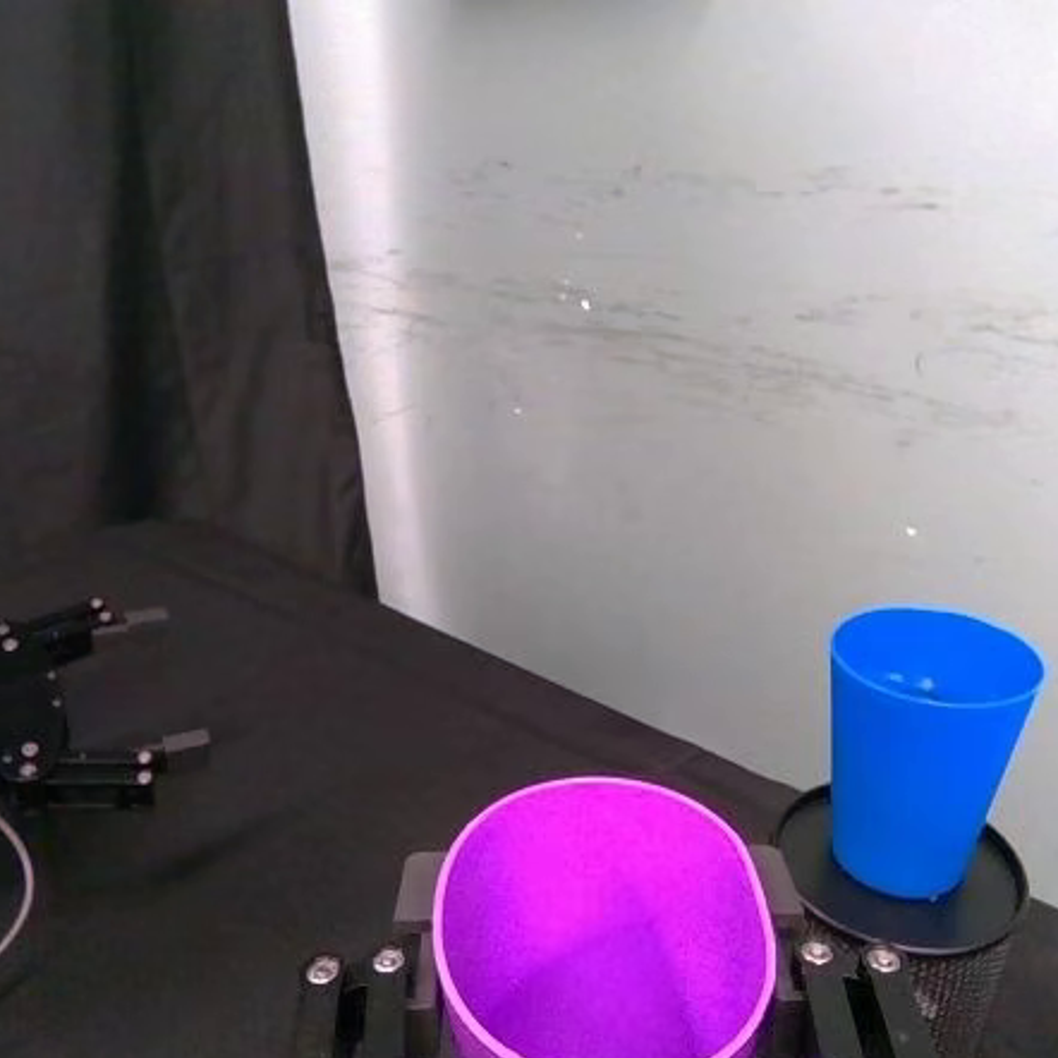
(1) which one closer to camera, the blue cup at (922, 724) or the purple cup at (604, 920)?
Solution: The purple cup
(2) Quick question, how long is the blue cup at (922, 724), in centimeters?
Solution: 9.5 cm
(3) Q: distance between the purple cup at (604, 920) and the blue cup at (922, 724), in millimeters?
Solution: 147 mm
